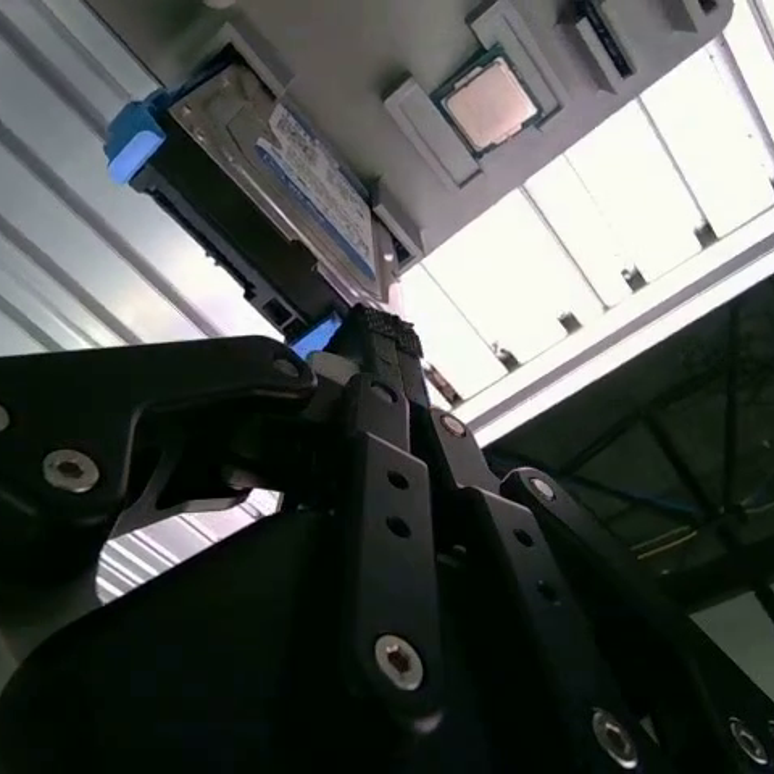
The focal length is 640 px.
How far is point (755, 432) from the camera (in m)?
1.356
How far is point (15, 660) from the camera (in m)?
0.062
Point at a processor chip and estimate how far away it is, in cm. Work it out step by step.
Location: (489, 104)
Endpoints: (467, 74), (511, 137)
Apparent size = √((511 - 467)² + (137 - 74)²) = 77 px
Real size ≈ 3.4 cm
Depth = focal length × real size / apparent size = 640 × 3.4 / 77 = 28.3 cm
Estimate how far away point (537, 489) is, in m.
0.116
